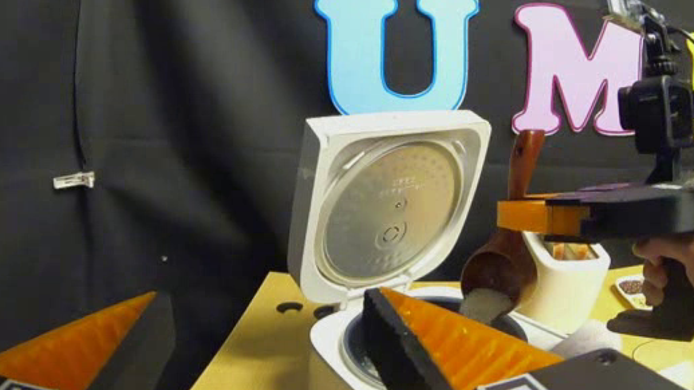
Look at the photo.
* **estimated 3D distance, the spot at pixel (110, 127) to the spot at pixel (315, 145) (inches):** 24.1
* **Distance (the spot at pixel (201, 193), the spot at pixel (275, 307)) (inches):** 12.2
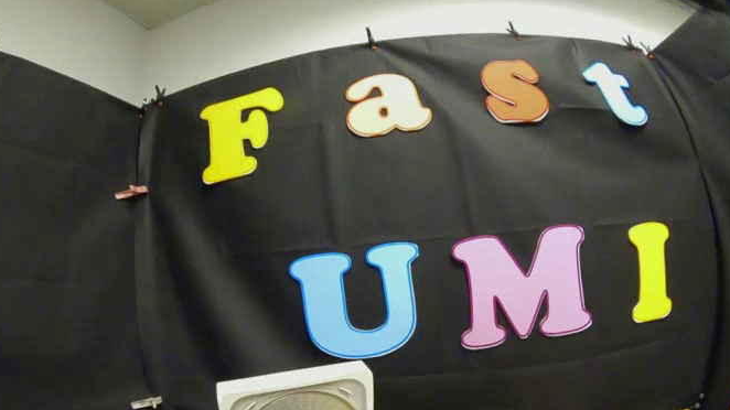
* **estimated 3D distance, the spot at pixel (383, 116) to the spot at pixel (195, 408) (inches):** 44.1
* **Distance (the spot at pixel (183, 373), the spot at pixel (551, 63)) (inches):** 62.9
